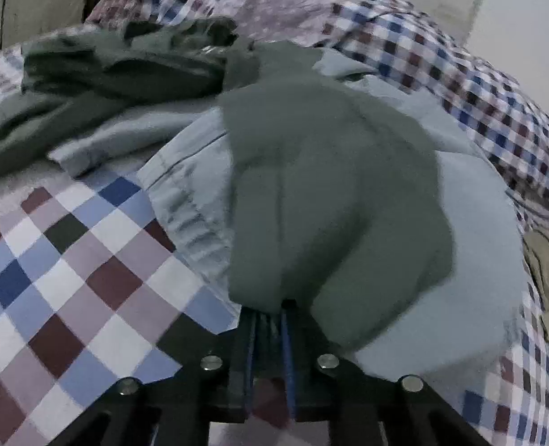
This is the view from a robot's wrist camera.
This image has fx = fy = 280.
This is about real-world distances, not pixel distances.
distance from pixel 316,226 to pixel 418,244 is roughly 5 cm
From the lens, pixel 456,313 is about 10 cm away.
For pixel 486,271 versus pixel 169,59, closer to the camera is pixel 486,271.
